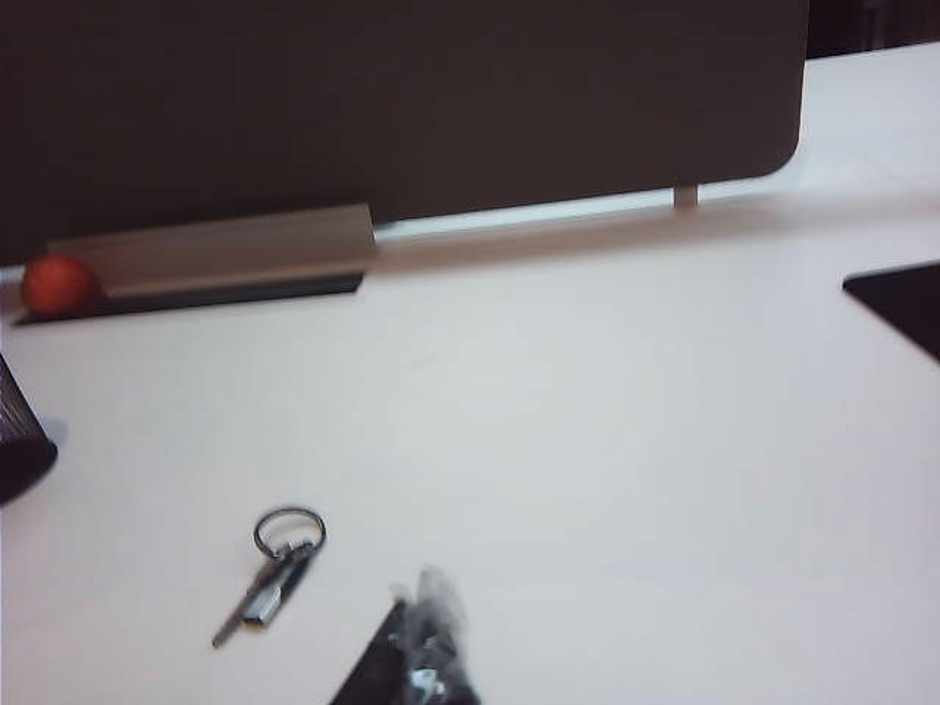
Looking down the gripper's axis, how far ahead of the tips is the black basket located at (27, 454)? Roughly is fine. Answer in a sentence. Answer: Measured along the approach axis, the fingertips are short of the black basket located at (27, 454) by 27 cm.
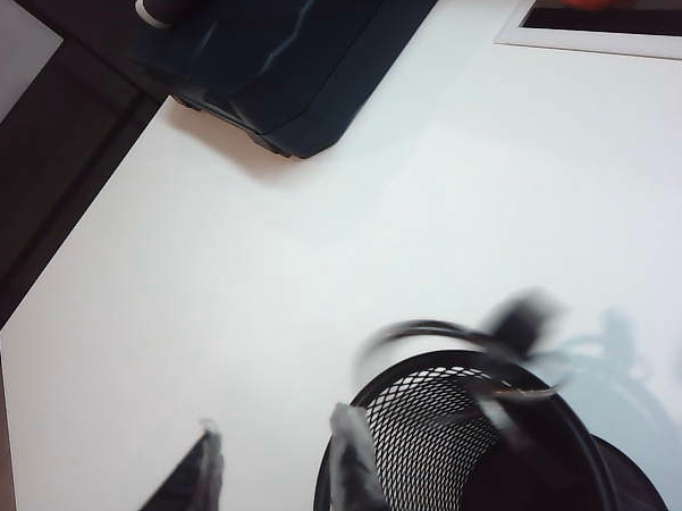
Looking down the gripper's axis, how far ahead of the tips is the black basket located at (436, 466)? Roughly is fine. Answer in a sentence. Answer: Measured along the approach axis, the fingertips are short of the black basket located at (436, 466) by 7 cm.
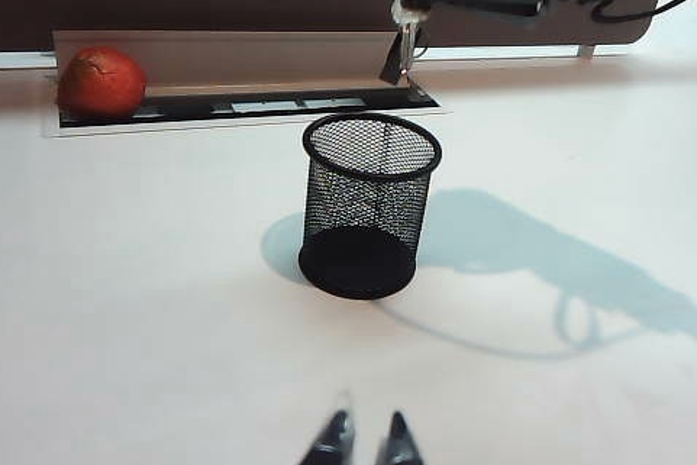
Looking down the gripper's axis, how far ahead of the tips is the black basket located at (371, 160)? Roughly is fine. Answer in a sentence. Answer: Measured along the approach axis, the fingertips are short of the black basket located at (371, 160) by 35 cm.
